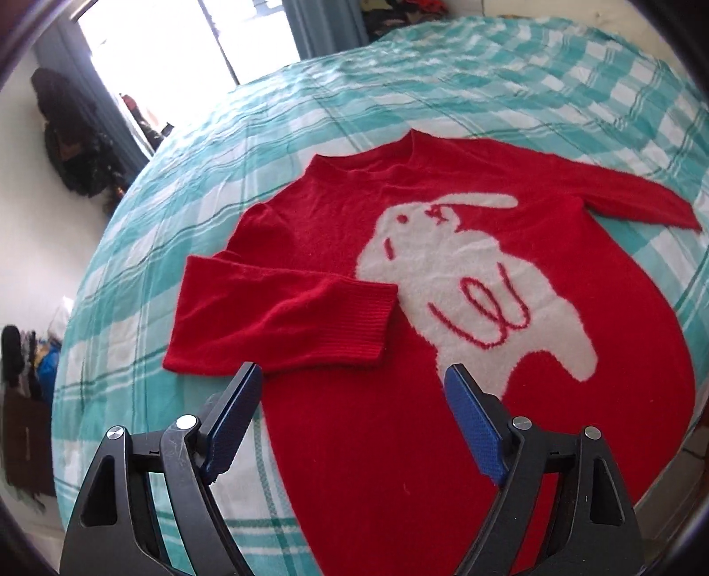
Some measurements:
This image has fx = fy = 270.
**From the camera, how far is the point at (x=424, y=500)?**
117 mm.

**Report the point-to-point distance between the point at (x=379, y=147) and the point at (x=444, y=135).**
101 mm.

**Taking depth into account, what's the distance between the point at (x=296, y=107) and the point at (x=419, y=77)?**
328 mm.

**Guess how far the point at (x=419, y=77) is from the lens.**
527 mm.

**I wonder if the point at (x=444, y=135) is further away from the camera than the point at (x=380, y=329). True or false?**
True.

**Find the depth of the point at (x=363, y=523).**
115 mm.

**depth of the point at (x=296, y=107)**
508 mm.

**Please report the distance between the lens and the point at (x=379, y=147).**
318 mm.

